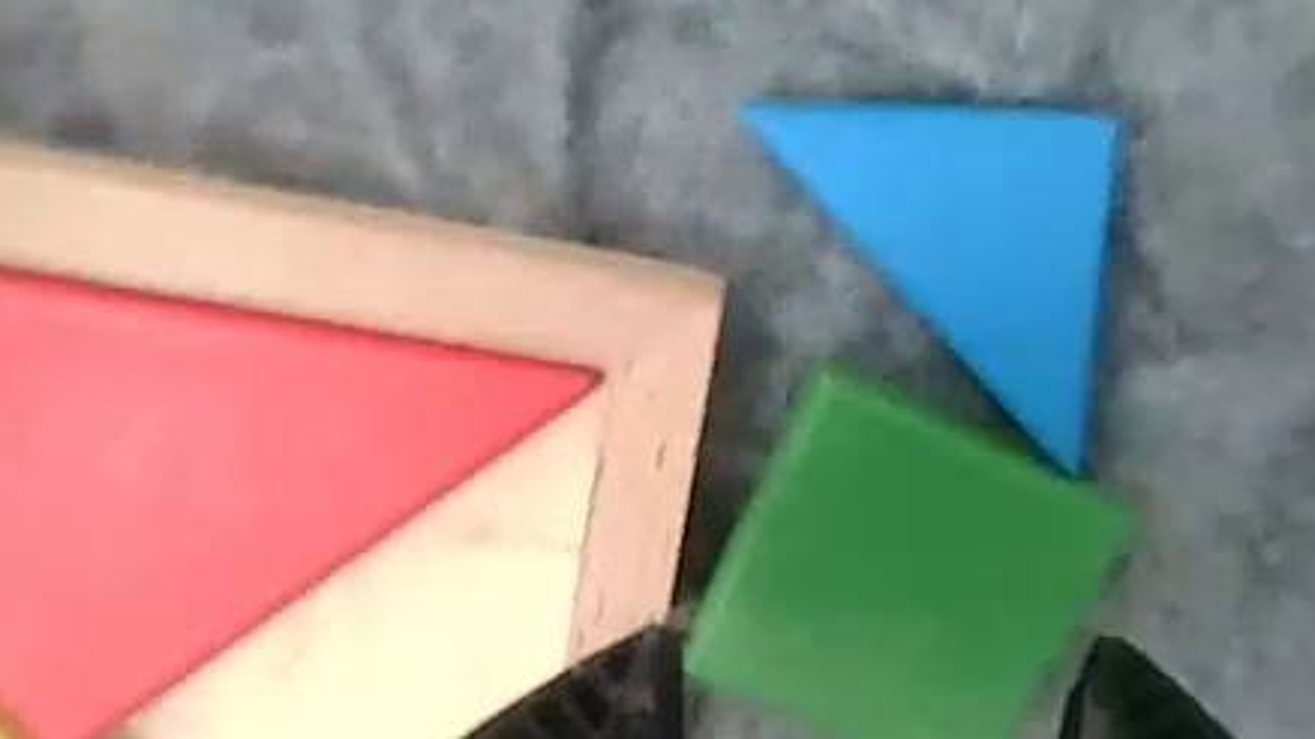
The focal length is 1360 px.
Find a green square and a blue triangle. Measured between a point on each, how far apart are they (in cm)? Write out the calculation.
Green square: at (905, 584), depth ≈ 13.6 cm
Blue triangle: at (980, 202), depth ≈ 12.6 cm
Difference in the image plane ≈ 3.7 cm
Depth difference = 13.6 - 12.6 = 1.0 cm
Straight-line distance = √(difference in the image plane² + depth difference²) = √(3.7² + 1.0²) = 3.8 cm
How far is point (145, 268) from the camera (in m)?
0.127
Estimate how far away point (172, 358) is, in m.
0.129
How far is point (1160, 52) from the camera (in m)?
0.130
